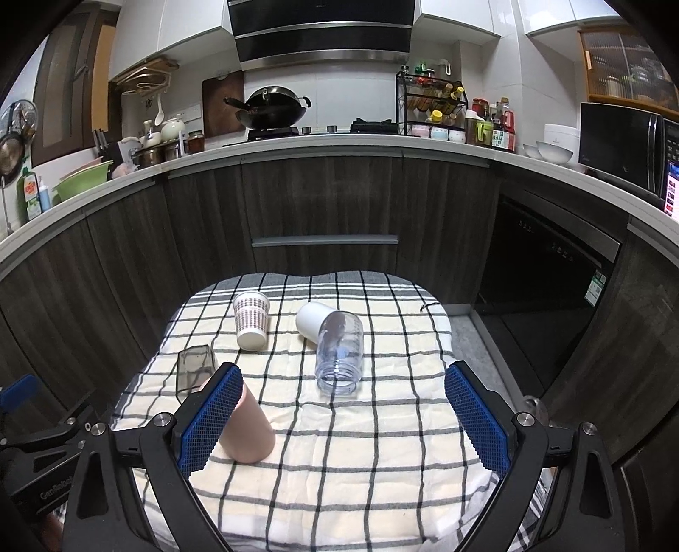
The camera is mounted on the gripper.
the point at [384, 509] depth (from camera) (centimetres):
21.6
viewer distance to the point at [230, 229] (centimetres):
99.4
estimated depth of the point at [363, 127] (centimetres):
94.8
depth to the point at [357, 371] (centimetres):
34.9
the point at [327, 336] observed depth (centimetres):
38.4
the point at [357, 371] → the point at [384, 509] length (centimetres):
19.1
